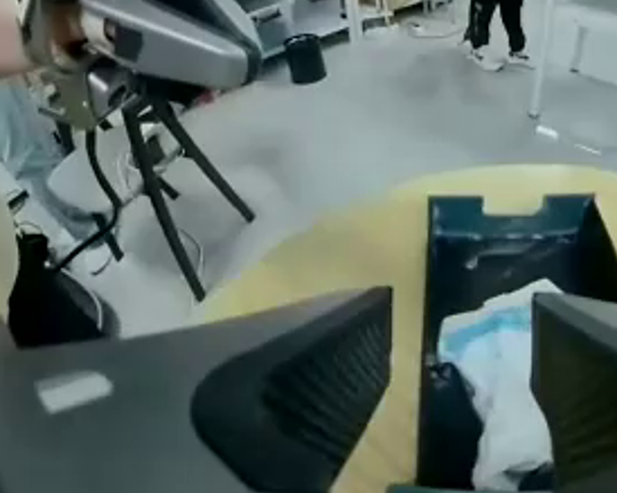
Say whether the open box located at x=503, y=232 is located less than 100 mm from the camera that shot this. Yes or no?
No.
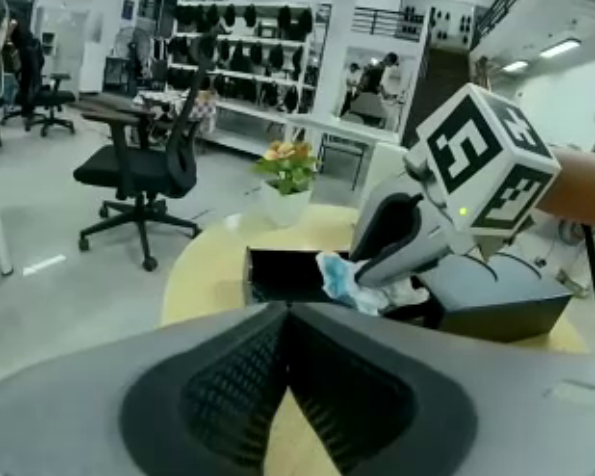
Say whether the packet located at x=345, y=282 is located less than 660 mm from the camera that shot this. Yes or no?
Yes.
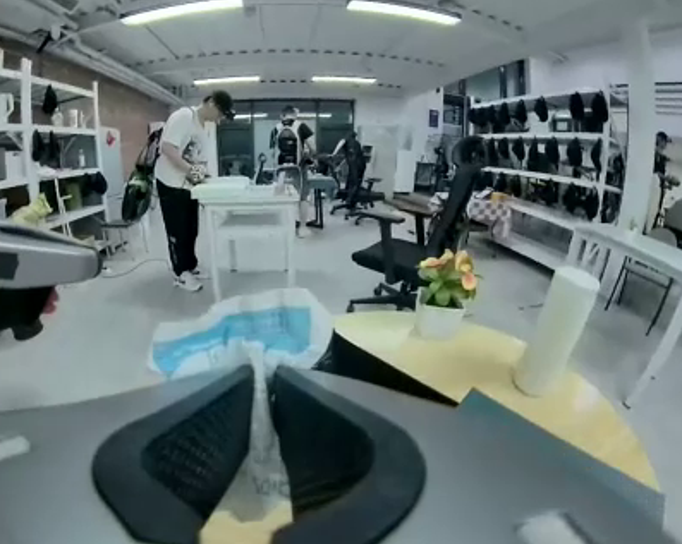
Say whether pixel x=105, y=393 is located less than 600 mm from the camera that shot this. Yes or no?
No.
